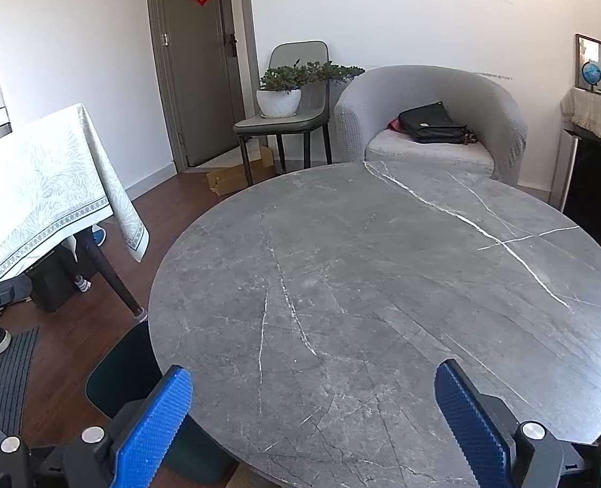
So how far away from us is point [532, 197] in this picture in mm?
374 millimeters.

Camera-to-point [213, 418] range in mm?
165 millimeters.

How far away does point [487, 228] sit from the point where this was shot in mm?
313 millimeters.

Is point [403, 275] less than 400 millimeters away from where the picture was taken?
Yes.

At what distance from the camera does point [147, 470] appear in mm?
67 millimeters.

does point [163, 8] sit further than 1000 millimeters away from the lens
Yes.

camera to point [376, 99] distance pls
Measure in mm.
1302 millimeters.

